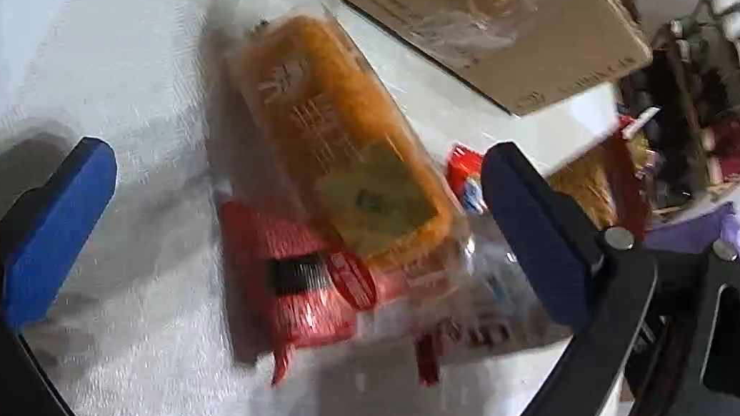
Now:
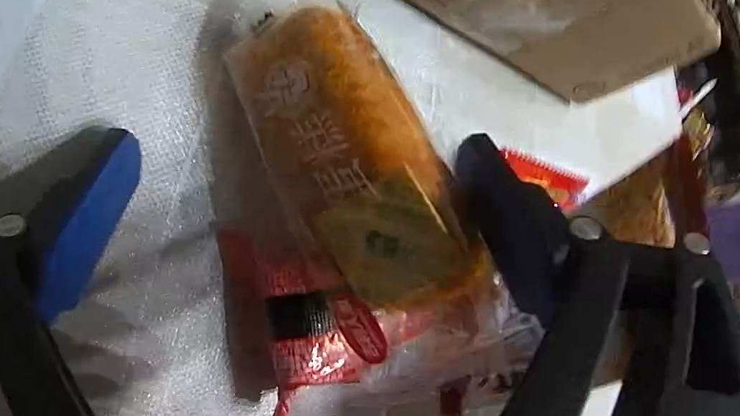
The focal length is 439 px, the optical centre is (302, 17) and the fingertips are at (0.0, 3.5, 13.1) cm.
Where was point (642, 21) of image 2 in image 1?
[576, 40]
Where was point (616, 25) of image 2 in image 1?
[553, 43]
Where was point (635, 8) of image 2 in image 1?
[571, 31]
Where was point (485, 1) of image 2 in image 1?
[440, 21]
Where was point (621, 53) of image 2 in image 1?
[559, 70]
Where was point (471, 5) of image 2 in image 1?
[428, 23]
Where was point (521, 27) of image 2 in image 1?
[470, 44]
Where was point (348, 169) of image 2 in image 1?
[340, 142]
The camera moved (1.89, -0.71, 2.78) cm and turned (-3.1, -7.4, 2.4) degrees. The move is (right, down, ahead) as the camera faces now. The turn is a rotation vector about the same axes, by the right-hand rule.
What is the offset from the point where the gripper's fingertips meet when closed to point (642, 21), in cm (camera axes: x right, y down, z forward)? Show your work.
Match in image 1: (576, 40)
Lens distortion: too large to triangulate
Depth by eye ≈ 17.2 cm
Right of the camera ≈ 17.2 cm
Down from the camera ≈ 0.2 cm
Offset = (right, down, depth) - fingertips = (17.2, 0.2, 17.2) - (0.0, 3.5, 13.1) = (17.2, -3.3, 4.1) cm
Is that point where the fingertips would close? no
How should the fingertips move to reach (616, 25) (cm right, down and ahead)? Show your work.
Match in image 1: (553, 43)
Lens distortion: too large to triangulate
Depth by eye ≈ 18.1 cm
Right of the camera ≈ 15.9 cm
Down from the camera ≈ 0.4 cm
Offset = (right, down, depth) - fingertips = (15.9, 0.4, 18.1) - (0.0, 3.5, 13.1) = (15.9, -3.1, 5.0) cm
Is that point where the fingertips would close? no
